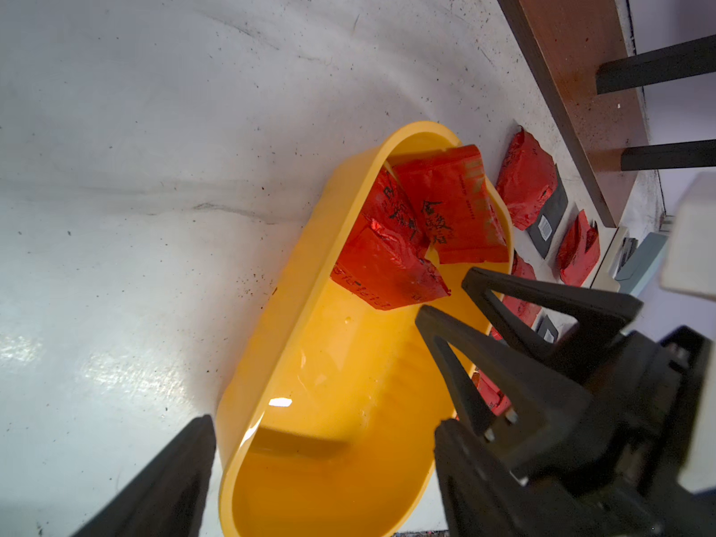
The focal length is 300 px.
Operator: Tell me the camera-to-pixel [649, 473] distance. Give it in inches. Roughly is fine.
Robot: 5
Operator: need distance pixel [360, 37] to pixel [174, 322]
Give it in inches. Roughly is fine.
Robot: 8
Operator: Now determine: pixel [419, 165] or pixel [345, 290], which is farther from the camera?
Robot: pixel [345, 290]
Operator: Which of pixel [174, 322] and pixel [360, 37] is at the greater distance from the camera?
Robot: pixel [360, 37]
